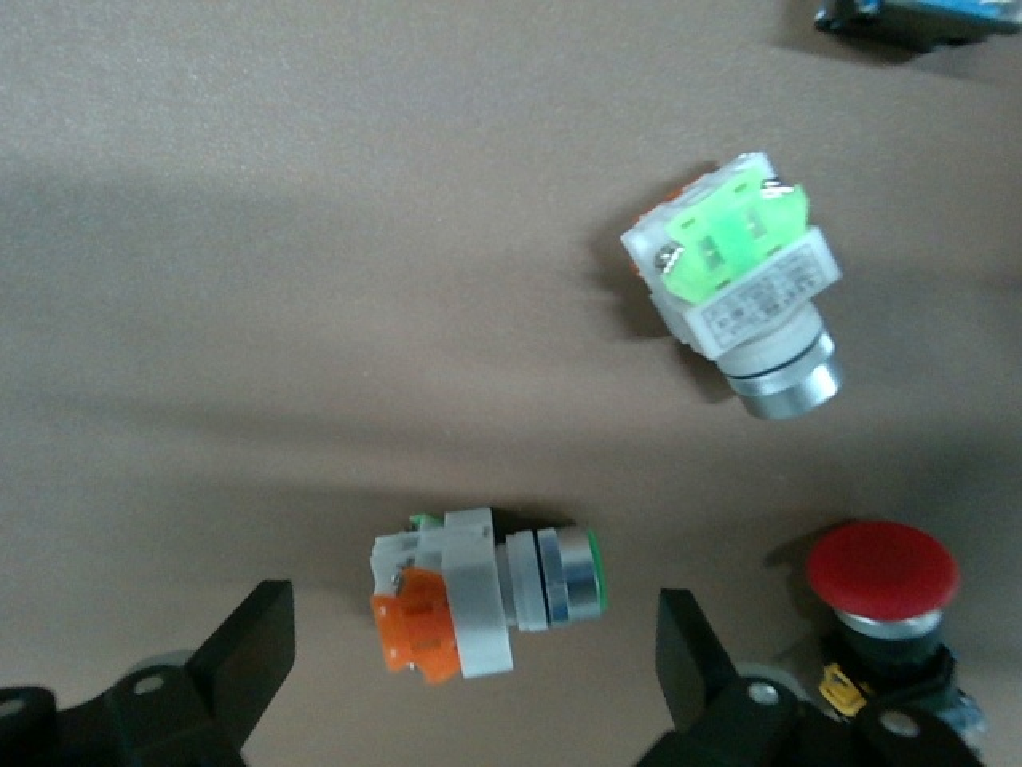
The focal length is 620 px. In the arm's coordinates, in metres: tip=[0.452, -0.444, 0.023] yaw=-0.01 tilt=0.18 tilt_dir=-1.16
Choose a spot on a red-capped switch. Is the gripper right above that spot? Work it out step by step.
Red-capped switch: at (882, 584)
Spot straight below the gripper: (477, 624)
Error right in the picture ≈ 0.114 m
Error up in the picture ≈ 0.004 m
Picture right, in the arm's axes = (cos(yaw), sin(yaw)) = (cos(-0.01), sin(-0.01)) = (1.000, -0.010)
Picture up, in the arm's axes = (-sin(yaw), cos(yaw)) = (0.010, 1.000)
Move = error right * picture right + error up * picture up = 0.114 * (1.000, -0.010) + 0.004 * (0.010, 1.000) = (0.114, 0.003) m
Goal = tip + move = (0.452, -0.444) + (0.114, 0.003) = (0.566, -0.441) m
Length of the move = sqrt(0.114^2 + 0.003^2) = 0.114 m
Lined up (within 0.02 m)? 0.114 >= 0.02, so no
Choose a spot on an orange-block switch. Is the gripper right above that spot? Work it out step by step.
Orange-block switch: at (473, 593)
Spot straight below the gripper: (477, 624)
Error right in the picture ≈ 0.000 m
Error up in the picture ≈ 0.010 m
Picture right, in the arm's axes = (cos(yaw), sin(yaw)) = (cos(-0.01), sin(-0.01)) = (1.000, -0.010)
Picture up, in the arm's axes = (-sin(yaw), cos(yaw)) = (0.010, 1.000)
Move = error right * picture right + error up * picture up = 0.000 * (1.000, -0.010) + 0.010 * (0.010, 1.000) = (0.000, 0.010) m
Goal = tip + move = (0.452, -0.444) + (0.000, 0.010) = (0.452, -0.434) m
Length of the move = sqrt(0.000^2 + 0.010^2) = 0.010 m
Lined up (within 0.02 m)? 0.010 < 0.02, so yes
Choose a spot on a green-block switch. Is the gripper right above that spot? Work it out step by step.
Green-block switch: at (736, 290)
Spot straight below the gripper: (477, 624)
Error right in the picture ≈ 0.062 m
Error up in the picture ≈ 0.088 m
Picture right, in the arm's axes = (cos(yaw), sin(yaw)) = (cos(-0.01), sin(-0.01)) = (1.000, -0.010)
Picture up, in the arm's axes = (-sin(yaw), cos(yaw)) = (0.010, 1.000)
Move = error right * picture right + error up * picture up = 0.062 * (1.000, -0.010) + 0.088 * (0.010, 1.000) = (0.063, 0.087) m
Goal = tip + move = (0.452, -0.444) + (0.063, 0.087) = (0.515, -0.357) m
Length of the move = sqrt(0.063^2 + 0.087^2) = 0.107 m
Lined up (within 0.02 m)? 0.107 >= 0.02, so no
